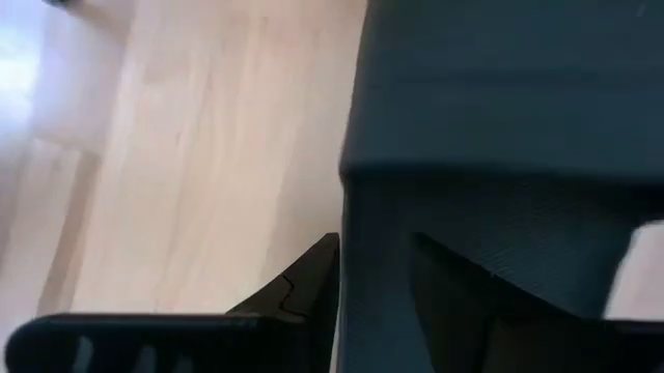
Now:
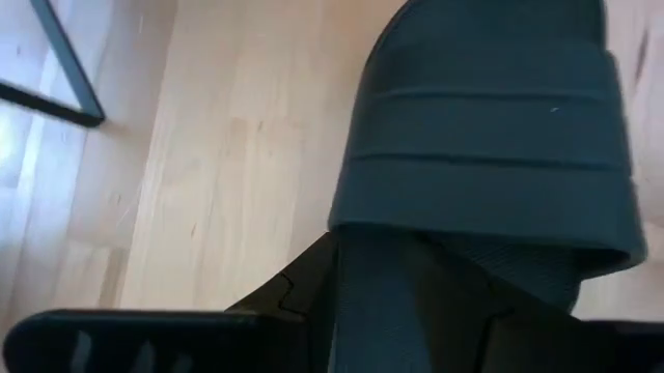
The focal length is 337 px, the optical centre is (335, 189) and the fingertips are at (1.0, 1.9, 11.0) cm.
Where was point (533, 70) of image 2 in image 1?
out of view
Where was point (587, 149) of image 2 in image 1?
out of view
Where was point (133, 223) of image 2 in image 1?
[108, 124]
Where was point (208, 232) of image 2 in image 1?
[195, 141]
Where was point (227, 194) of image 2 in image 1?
[220, 98]
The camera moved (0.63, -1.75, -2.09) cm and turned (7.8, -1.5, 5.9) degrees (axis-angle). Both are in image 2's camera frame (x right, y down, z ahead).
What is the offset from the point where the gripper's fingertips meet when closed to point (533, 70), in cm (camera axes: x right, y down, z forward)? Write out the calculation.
In image 1: out of view, so can't triangulate
Estimated depth ≈ 11.8 cm
Right of the camera = (x − centre x) × depth ÷ focal length = (533 − 335) × 11.8 ÷ 337 = 6.9 cm
Down from the camera = (y − centre y) × depth ÷ focal length = (70 − 189) × 11.8 ÷ 337 = -4.2 cm
From the fingertips = (right, down, depth) − fingertips = (6.9, -4.2, 11.8) − (1.0, 1.9, 11.0) = (5.9, -6.1, 0.8) cm
Is that point where the fingertips would close? no
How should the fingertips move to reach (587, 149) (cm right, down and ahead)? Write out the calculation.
In image 1: out of view, so can't triangulate
Estimated depth ≈ 10.9 cm
Right of the camera = (x − centre x) × depth ÷ focal length = (587 − 335) × 10.9 ÷ 337 = 8.2 cm
Down from the camera = (y − centre y) × depth ÷ focal length = (149 − 189) × 10.9 ÷ 337 = -1.3 cm
From the fingertips = (right, down, depth) − fingertips = (8.2, -1.3, 10.9) − (1.0, 1.9, 11.0) = (7.2, -3.2, -0.1) cm
Is that point where the fingertips would close? no
